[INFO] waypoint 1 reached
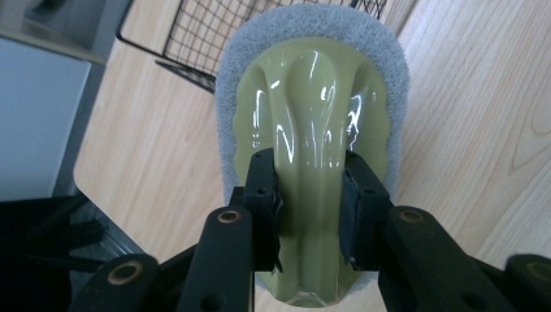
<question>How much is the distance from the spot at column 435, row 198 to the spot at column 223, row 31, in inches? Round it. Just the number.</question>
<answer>11</answer>
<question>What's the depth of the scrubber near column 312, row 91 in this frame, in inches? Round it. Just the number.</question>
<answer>3</answer>
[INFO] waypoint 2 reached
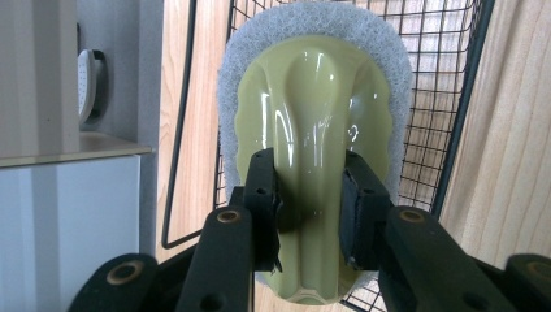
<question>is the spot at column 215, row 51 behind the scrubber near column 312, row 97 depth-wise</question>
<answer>Yes</answer>
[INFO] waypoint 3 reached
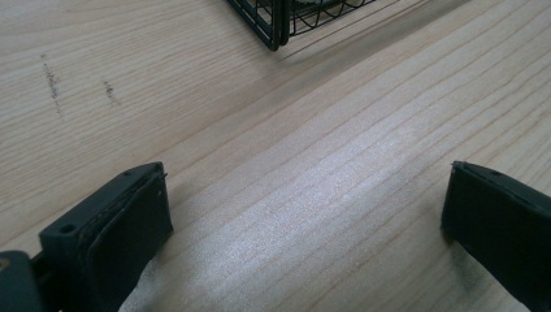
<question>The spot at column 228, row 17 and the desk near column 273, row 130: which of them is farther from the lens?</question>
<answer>spot at column 228, row 17</answer>
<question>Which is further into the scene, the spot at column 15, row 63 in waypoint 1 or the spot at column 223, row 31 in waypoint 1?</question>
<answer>spot at column 15, row 63 in waypoint 1</answer>
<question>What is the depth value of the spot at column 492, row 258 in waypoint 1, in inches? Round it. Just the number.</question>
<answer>8</answer>
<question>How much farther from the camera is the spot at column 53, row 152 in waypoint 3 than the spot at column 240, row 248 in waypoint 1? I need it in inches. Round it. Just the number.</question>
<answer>2</answer>
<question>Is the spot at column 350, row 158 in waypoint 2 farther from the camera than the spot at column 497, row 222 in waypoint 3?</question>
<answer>Yes</answer>
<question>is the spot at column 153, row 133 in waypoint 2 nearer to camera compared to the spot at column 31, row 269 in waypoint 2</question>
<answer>No</answer>
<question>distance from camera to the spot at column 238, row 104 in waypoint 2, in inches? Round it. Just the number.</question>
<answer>5</answer>
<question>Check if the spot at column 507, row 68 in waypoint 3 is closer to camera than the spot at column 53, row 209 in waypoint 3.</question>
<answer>No</answer>
